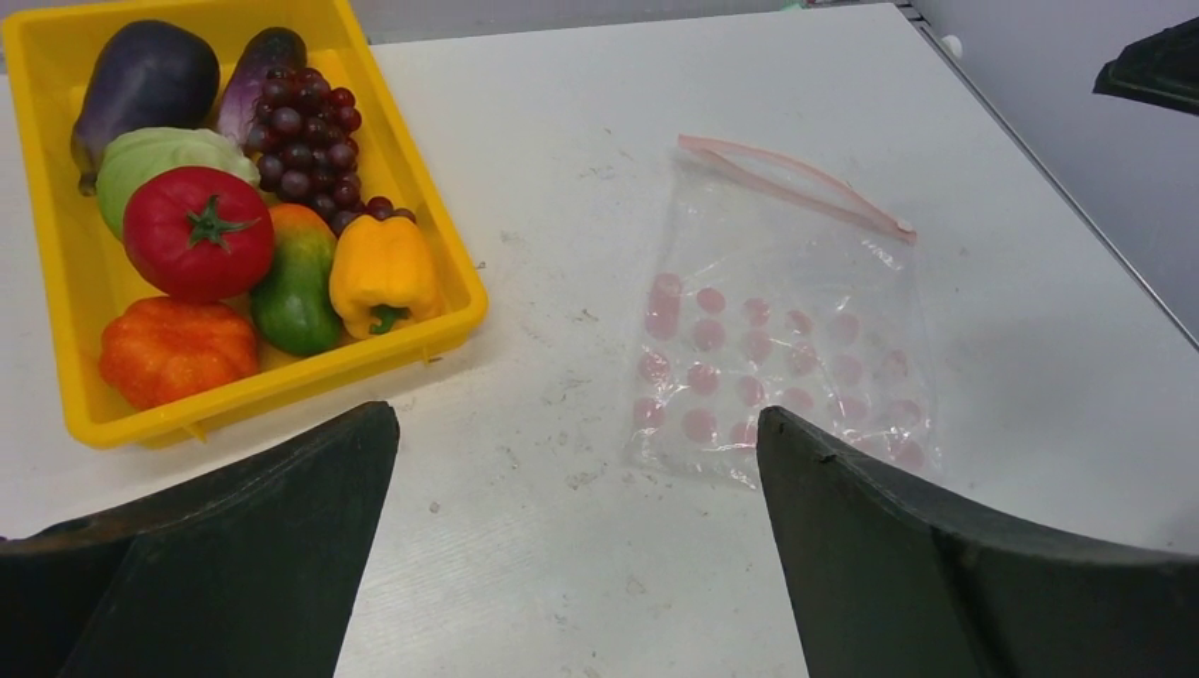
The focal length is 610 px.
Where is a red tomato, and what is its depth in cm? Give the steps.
Position in the image: (197, 215)
Edges: (198, 167), (198, 301)
Size in pixels = 301 - 167 = 134 px
Actual size ≈ 7.9 cm
Depth = focal length × actual size / size in pixels = 610 × 7.9 / 134 = 36.0 cm
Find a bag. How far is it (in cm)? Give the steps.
Position in the image: (785, 325)
Edges: (647, 298), (924, 346)
Size in pixels = √((924 - 647)² + (346 - 298)²) = 281 px
Actual size ≈ 25.6 cm
Depth = focal length × actual size / size in pixels = 610 × 25.6 / 281 = 55.6 cm
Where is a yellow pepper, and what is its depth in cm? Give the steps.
Position in the image: (385, 290)
Edges: (330, 288), (430, 255)
Size in pixels = √((430 - 330)² + (288 - 255)²) = 105 px
Actual size ≈ 6.9 cm
Depth = focal length × actual size / size in pixels = 610 × 6.9 / 105 = 40.1 cm
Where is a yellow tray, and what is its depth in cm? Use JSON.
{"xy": [55, 38], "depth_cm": 47.1}
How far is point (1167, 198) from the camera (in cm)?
65.6
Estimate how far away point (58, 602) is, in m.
0.057
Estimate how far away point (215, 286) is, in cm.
36.1
